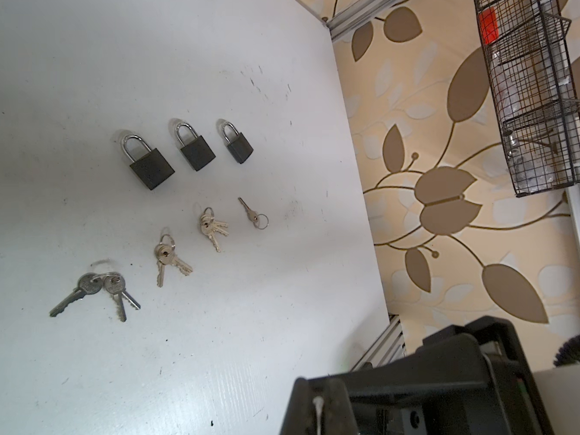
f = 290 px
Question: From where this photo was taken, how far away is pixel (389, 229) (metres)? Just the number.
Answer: 0.740

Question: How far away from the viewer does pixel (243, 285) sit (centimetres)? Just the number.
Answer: 37.6

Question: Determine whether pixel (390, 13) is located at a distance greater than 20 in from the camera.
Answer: yep

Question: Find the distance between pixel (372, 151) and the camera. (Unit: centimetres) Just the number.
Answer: 75.5

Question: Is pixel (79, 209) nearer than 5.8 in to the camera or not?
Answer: nope

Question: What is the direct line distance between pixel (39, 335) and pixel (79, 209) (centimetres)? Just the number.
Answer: 9.5

